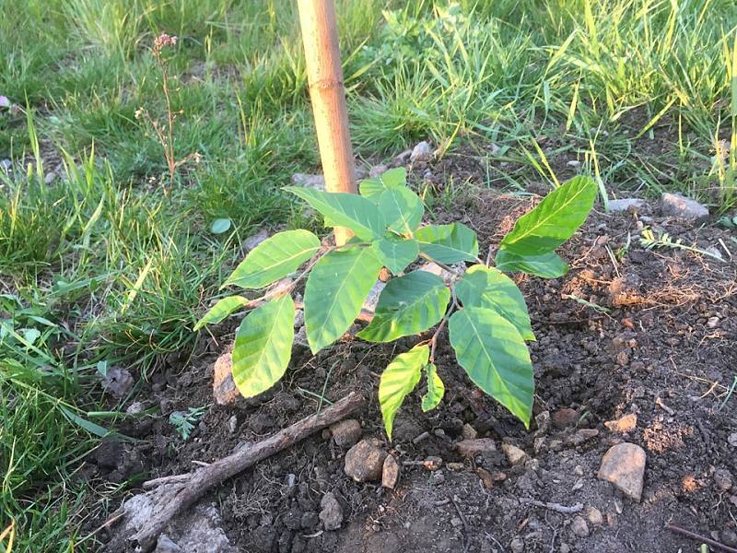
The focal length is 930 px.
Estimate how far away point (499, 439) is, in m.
0.694
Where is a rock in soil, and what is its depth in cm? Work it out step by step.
Position in the image: (625, 468)
Edges: (617, 443), (635, 500)
Size in the image = sqrt((635 - 617)^2 + (500 - 443)^2) = 60 px
True size: about 4.1 cm
Distance from the camera = focal length * true size / size in the image = 930 * 4.1 / 60 = 63.5 cm
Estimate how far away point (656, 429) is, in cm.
66.1
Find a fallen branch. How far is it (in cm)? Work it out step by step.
Position in the image: (554, 506)
Edges: (520, 500), (580, 510)
Size in the image = sqrt((580 - 520)^2 + (510 - 500)^2) = 61 px
True size: about 4.2 cm
Distance from the camera = focal length * true size / size in the image = 930 * 4.2 / 61 = 64.0 cm
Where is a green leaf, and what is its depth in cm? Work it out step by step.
Position in the image: (495, 358)
Edges: (462, 309), (529, 425)
Size in the image = sqrt((529 - 462)^2 + (425 - 309)^2) = 134 px
True size: about 8.2 cm
Distance from the camera = focal length * true size / size in the image = 930 * 8.2 / 134 = 56.9 cm
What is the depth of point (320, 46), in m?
0.671
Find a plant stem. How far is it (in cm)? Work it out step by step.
Position in the image: (442, 324)
Edges: (430, 362), (454, 287)
Size in the image = sqrt((454 - 430)^2 + (362 - 287)^2) = 79 px
True size: about 5.7 cm
Distance from the camera = focal length * true size / size in the image = 930 * 5.7 / 79 = 67.1 cm
